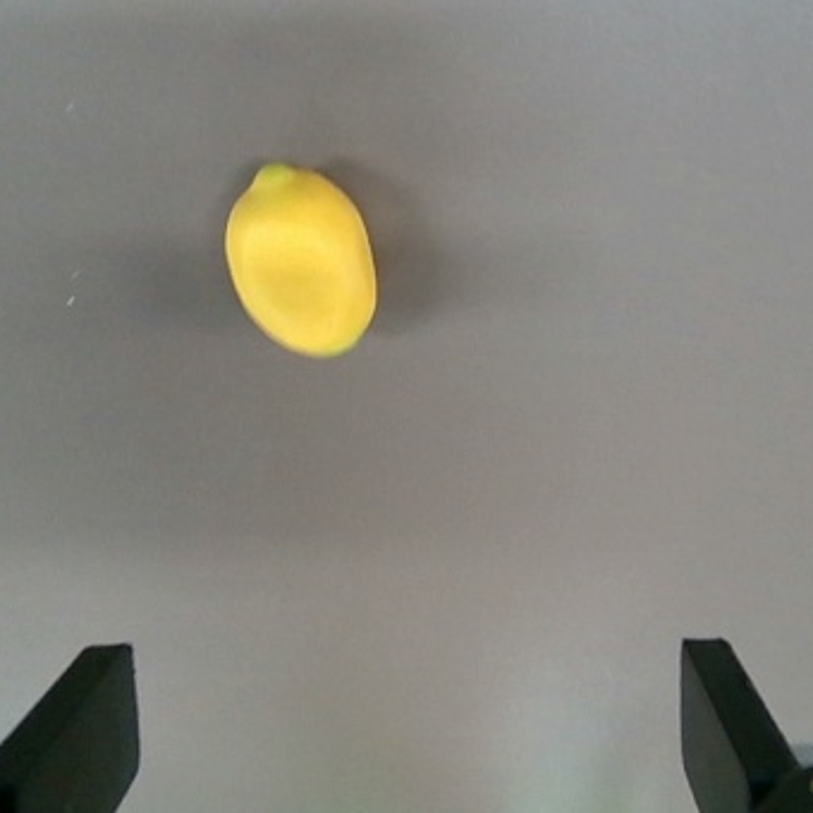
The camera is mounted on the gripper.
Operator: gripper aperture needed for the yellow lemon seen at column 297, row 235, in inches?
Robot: 2.4 inches
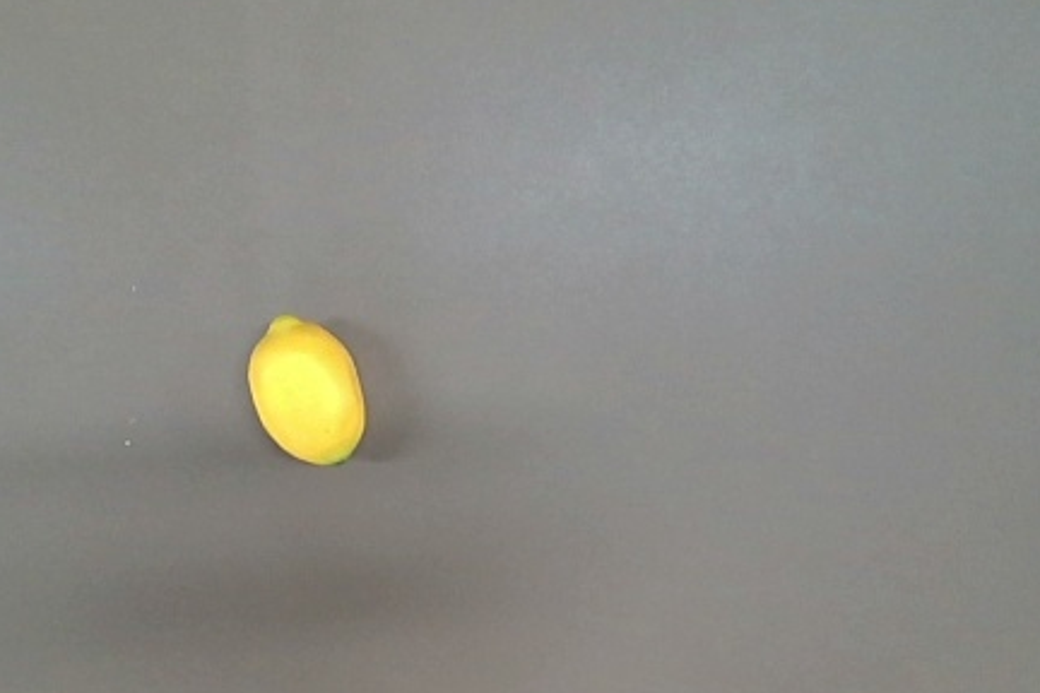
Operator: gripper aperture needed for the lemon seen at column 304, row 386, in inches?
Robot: 2.4 inches
